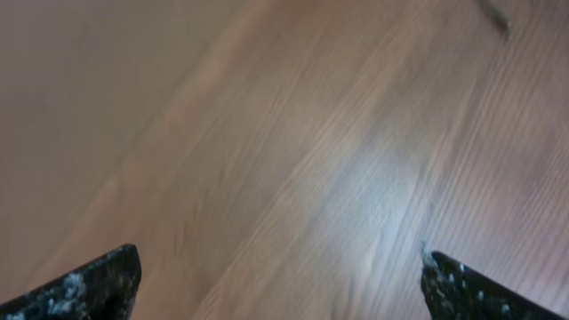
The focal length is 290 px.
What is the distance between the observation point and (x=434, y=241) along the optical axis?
363 millimetres

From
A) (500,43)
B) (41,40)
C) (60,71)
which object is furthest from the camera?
(60,71)

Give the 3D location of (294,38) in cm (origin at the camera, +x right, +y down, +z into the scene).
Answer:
(1.9, -24.6, 58.2)

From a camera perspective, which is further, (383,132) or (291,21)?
(291,21)

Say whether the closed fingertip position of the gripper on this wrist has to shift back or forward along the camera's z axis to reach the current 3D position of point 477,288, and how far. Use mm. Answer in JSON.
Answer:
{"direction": "back", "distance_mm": 26}

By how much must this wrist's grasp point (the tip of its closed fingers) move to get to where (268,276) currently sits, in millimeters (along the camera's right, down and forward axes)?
(-25, 138, 329)

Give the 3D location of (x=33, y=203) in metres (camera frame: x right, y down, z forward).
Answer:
(-0.495, 0.084, 0.561)

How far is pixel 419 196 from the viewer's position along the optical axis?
1.277 feet

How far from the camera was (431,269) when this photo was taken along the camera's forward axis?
9.1cm

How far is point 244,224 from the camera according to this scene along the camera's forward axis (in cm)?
47.2

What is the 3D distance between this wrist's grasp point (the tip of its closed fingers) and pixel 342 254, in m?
0.328

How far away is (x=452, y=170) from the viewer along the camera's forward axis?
385 mm

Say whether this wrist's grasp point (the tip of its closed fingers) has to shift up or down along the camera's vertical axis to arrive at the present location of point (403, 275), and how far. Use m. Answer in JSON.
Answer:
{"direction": "down", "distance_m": 0.111}

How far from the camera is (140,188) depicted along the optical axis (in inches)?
23.26

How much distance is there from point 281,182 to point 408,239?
0.673 feet

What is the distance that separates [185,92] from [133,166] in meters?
0.196

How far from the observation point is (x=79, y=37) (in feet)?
1.628

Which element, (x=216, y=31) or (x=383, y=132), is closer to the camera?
(x=383, y=132)

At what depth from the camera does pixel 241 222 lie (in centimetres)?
47.4

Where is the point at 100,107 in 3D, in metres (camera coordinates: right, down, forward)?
(-0.367, -0.106, 0.570)

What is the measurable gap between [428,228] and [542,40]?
1.033 feet

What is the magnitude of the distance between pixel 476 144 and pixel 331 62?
0.895 feet

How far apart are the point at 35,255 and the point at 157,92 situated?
43.4 centimetres

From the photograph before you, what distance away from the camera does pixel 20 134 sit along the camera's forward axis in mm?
498

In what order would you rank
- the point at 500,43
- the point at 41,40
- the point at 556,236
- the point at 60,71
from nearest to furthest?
the point at 556,236, the point at 500,43, the point at 41,40, the point at 60,71

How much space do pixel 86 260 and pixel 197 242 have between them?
0.267 metres
